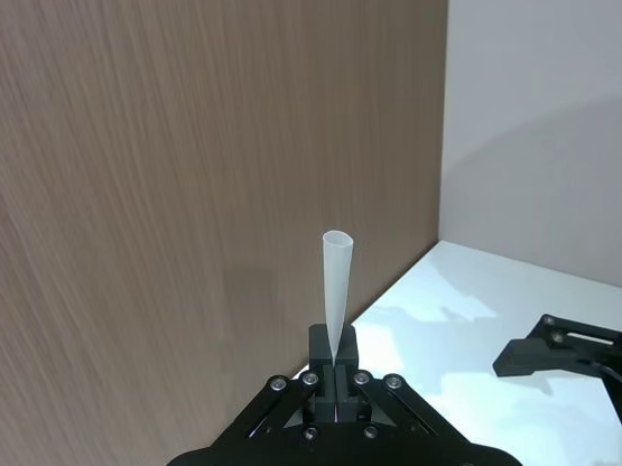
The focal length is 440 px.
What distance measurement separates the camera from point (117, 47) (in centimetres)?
27.8

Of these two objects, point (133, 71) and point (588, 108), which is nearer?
point (133, 71)

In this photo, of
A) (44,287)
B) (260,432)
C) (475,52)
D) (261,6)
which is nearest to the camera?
(260,432)

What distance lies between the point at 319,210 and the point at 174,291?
0.607 feet

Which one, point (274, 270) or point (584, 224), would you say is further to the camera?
point (584, 224)

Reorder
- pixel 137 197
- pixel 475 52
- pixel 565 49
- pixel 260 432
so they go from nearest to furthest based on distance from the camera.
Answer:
1. pixel 260 432
2. pixel 137 197
3. pixel 565 49
4. pixel 475 52

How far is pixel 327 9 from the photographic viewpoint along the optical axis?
0.41 m

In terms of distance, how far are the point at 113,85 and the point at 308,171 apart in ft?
0.69

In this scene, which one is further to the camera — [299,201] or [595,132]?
[595,132]

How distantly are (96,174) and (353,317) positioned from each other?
39.9cm

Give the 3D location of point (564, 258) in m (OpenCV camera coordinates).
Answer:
(0.364, 0.036, 0.626)

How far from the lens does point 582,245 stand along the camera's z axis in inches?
23.73

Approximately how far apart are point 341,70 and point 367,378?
1.181 feet

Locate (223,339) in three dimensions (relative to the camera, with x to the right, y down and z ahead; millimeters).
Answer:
(-83, 102, 418)

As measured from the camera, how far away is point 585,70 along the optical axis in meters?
0.50

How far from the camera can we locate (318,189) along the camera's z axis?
1.542ft

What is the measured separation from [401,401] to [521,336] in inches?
17.92

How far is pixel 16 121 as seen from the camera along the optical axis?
0.25 m

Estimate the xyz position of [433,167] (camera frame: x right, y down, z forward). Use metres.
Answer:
(0.181, -0.097, 0.654)

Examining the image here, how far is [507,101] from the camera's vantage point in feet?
1.87

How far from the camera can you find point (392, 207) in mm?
597

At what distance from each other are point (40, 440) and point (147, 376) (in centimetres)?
8.3

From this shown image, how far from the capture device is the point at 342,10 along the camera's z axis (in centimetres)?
42.2
